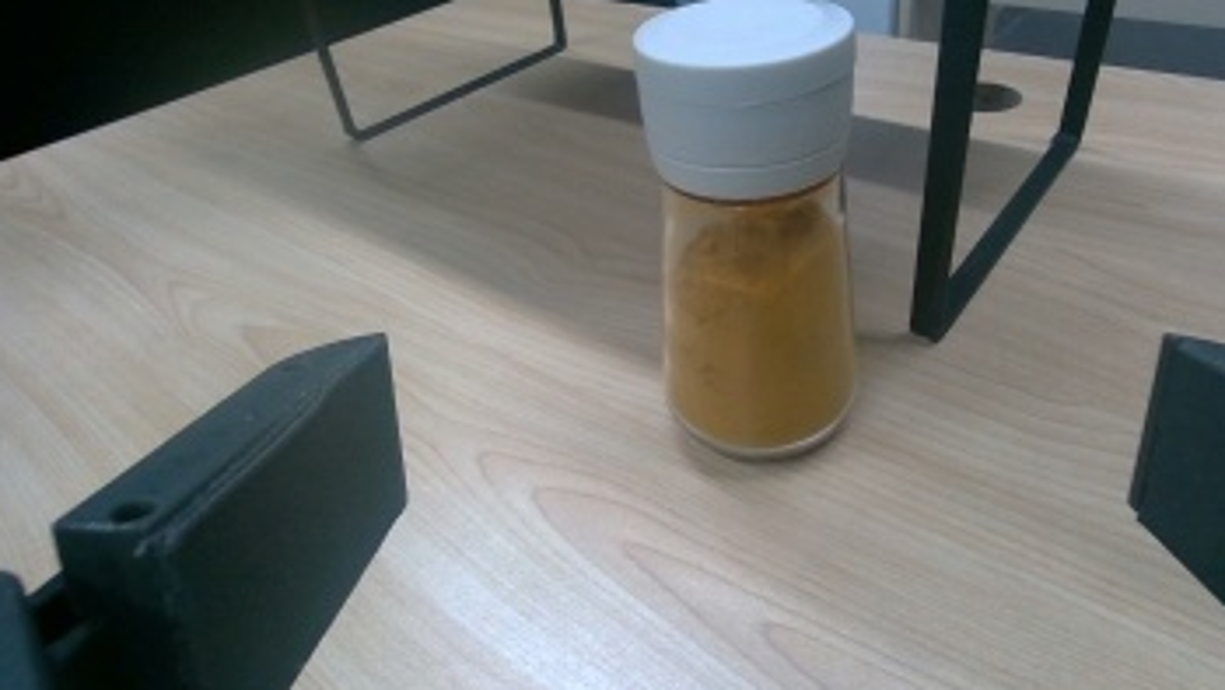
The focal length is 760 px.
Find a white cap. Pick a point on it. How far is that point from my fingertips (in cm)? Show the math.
Where the fingertips would meet: pixel (758, 366), depth ~ 11.2 cm
White cap: pixel (743, 68), depth ~ 19.4 cm
Ahead = object depth - fingertip depth = 19.4 - 11.2 = 8.2 cm
Right of the fingertips ~ 0.3 cm
Down from the fingertips ~ -7.0 cm
Straight-line distance = sqrt(ahead**2 + right**2 + down**2) = sqrt(8.2**2 + 0.3**2 + (-7.0)**2) = 10.8 cm
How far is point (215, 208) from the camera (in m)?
0.482
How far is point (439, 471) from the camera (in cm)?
29.0
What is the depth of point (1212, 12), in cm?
140.0
